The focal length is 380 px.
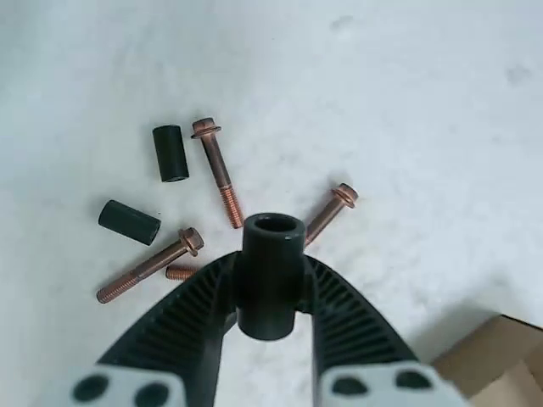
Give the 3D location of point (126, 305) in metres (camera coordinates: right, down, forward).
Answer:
(-0.100, 0.067, 0.251)

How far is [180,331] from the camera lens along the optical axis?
9.3cm

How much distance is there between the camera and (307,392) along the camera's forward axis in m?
0.269

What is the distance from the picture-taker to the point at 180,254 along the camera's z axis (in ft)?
0.813

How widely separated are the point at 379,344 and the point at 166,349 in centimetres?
4.8

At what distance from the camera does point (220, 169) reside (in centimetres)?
24.9

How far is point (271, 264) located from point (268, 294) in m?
0.010

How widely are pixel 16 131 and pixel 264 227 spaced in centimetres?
20.4

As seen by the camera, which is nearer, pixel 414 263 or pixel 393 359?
pixel 393 359

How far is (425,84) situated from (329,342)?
248mm

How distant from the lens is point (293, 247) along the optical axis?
116 mm

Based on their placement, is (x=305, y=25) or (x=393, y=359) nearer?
(x=393, y=359)

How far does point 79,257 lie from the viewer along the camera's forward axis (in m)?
0.247

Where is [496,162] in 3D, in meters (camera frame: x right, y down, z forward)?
(0.165, -0.031, 0.291)

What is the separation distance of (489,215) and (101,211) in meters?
0.276

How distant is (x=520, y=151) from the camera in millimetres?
294

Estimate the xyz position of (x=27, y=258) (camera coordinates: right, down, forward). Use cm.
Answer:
(-15.9, 3.4, 24.2)

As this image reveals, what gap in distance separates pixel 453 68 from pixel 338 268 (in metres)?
0.172

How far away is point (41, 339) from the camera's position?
24.4cm

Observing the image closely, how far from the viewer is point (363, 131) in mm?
273

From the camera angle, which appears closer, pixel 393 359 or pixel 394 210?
pixel 393 359
